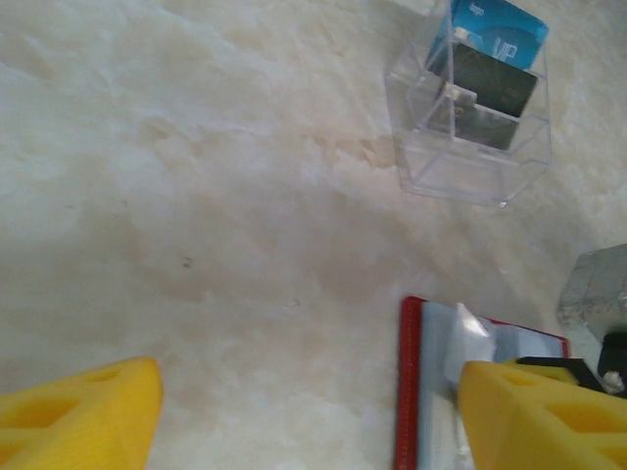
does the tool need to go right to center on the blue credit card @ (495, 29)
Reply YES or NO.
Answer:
YES
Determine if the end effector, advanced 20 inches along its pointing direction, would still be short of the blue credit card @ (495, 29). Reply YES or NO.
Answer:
NO
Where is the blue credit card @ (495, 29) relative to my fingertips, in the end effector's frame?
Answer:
right by 4.9 inches, then up by 3.4 inches, then forward by 8.9 inches
